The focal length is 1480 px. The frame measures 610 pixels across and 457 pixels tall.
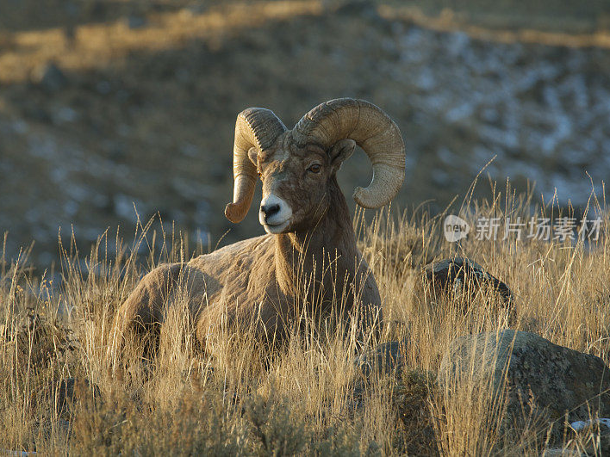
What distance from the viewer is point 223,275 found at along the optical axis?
14.6 metres

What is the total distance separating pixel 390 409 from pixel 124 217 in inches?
2601

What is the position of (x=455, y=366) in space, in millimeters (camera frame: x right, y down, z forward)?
(967, 886, 9494)

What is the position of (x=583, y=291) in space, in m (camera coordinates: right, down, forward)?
(2.66, 0.60, 14.10)

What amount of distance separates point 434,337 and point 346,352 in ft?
3.30

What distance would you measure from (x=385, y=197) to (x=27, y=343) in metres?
3.39

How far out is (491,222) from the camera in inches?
750

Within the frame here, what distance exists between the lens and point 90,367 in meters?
11.9

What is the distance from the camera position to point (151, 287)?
1511 centimetres

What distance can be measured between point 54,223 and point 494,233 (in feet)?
180

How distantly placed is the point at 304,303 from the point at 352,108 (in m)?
1.82

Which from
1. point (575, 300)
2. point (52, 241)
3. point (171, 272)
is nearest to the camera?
point (575, 300)

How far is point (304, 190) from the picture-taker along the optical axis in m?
12.3

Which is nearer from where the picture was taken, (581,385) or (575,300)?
(581,385)

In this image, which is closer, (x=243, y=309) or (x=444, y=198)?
(x=243, y=309)

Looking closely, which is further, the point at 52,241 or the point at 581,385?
the point at 52,241

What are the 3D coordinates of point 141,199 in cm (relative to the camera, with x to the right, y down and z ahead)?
(-879, -158, 7935)

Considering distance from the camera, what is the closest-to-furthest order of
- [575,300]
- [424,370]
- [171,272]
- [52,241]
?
1. [424,370]
2. [575,300]
3. [171,272]
4. [52,241]

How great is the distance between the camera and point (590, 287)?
14.1 m

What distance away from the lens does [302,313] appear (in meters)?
12.2

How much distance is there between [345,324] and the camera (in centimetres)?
1246

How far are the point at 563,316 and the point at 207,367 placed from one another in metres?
3.72

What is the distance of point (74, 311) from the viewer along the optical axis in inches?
649
